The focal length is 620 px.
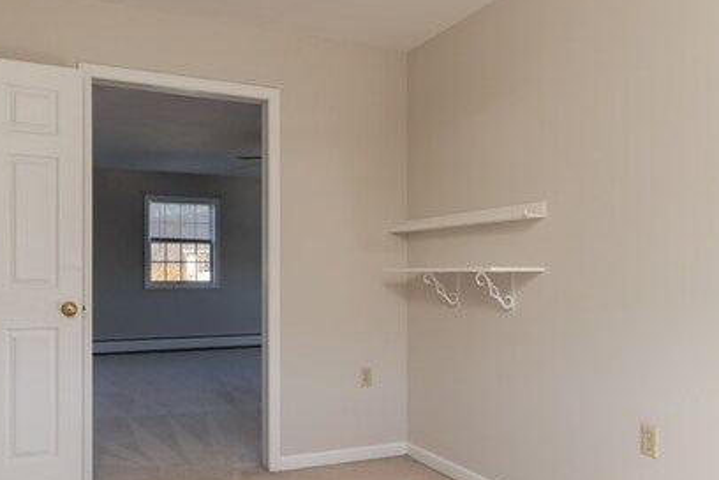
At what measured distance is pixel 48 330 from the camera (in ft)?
9.04

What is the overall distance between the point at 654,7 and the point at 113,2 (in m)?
2.42

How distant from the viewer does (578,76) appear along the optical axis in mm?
2674

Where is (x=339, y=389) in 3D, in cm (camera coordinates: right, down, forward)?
(-12, 87, 356)

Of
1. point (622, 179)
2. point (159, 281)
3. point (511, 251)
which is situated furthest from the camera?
point (159, 281)

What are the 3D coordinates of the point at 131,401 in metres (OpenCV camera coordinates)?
(-1.93, 1.36, 5.04)

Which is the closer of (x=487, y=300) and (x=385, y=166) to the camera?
(x=487, y=300)

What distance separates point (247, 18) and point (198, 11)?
0.26 metres

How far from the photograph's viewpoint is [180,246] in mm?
8730

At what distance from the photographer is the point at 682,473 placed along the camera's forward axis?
2.20 meters

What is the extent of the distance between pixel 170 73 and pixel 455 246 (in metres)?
1.75

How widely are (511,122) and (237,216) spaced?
6512 millimetres

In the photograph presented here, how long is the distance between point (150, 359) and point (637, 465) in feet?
20.8

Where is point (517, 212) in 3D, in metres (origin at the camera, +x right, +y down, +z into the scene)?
(0.69, -0.12, 2.82)

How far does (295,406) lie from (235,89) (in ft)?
5.83

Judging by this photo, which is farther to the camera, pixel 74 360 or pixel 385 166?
pixel 385 166

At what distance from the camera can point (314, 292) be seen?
352cm

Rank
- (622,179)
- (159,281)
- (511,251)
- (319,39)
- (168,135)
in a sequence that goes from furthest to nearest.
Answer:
(159,281) > (168,135) > (319,39) > (511,251) > (622,179)

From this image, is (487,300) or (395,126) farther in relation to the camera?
(395,126)

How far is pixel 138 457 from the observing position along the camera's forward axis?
137 inches

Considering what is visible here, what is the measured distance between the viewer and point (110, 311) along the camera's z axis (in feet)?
26.6

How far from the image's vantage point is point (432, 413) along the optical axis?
351cm

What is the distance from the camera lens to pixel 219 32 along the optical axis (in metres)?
3.34
